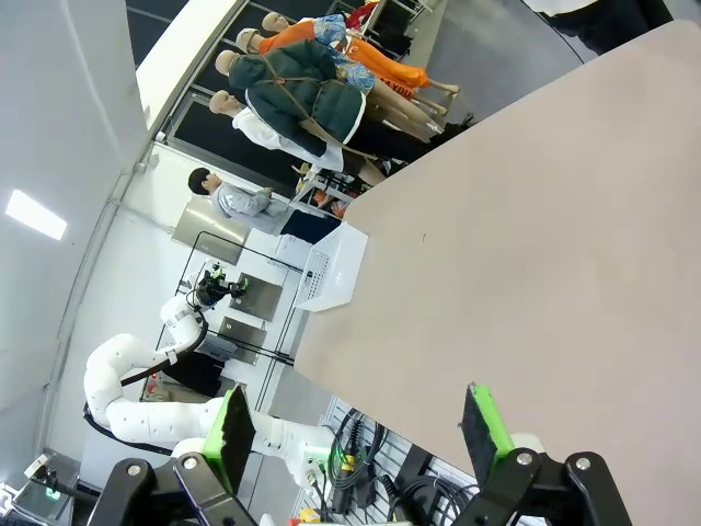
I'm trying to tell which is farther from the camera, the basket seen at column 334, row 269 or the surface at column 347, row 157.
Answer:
The surface at column 347, row 157 lies farther out.
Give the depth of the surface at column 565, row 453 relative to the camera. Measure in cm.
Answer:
It's about 32.3 cm away.
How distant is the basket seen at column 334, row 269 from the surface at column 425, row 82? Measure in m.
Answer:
I'd say 2.560 m.
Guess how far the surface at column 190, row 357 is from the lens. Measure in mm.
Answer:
I'd say 3815 mm.
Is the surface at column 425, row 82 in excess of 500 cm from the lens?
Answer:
No
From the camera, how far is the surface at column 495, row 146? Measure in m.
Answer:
I'd estimate 0.642 m.
